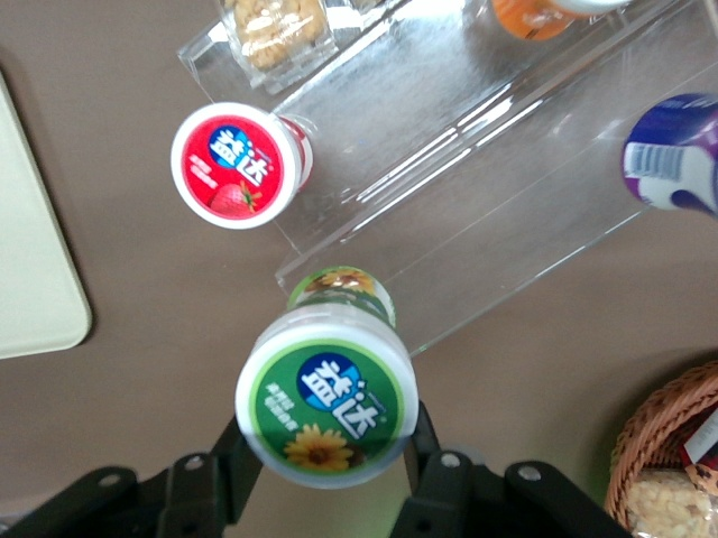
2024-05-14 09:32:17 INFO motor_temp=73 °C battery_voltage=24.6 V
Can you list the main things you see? Several small containers, a clear plastic rack, a woven basket, a packaged snack, a pale flat object and black gripper fingers.
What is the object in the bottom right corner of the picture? It is a brown woven basket with packaged items inside.
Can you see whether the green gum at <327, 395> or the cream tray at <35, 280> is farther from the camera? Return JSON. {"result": "cream tray"}
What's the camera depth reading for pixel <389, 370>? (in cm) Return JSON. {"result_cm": 12.4}
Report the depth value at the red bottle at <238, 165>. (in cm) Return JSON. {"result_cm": 18.6}
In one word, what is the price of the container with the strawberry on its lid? Unknown
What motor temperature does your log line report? 73 °C
